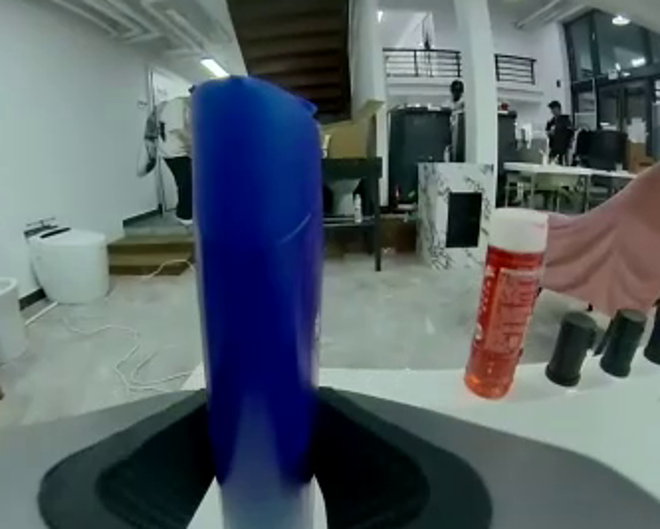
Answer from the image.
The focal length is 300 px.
The surface at (399, 353) — depth?
Answer: 5ft
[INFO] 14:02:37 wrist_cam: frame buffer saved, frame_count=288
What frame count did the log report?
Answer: 288 frames
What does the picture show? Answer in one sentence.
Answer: A blue bottle stands right in front of the gripper, with a red bottle and some dark cylindrical objects on a white surface to the right and a large indoor workspace behind.
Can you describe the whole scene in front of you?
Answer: A tall blue bottle is close to my gripper, and to its right a translucent red bottle with a white cap stands on a white surface near several black cylindrical objects. Behind them is a bright indoor space with white walls, a pale floor with loose white cables, and what look like toilets on the left. A few people are in the background, along with desks, a pillar and an upper level with black railings.
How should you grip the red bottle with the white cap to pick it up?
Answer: Around its body, gently, keeping it upright.
Could you estimate how far the surface at (353, 189) is from the camera?
Answer: 9ft
